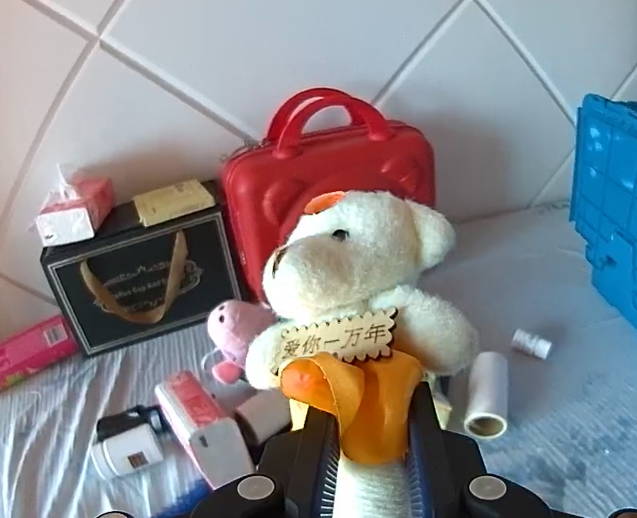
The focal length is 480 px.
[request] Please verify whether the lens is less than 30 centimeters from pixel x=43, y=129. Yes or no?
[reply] No
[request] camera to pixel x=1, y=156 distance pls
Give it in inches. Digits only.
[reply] 25
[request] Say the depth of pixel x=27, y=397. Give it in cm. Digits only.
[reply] 61
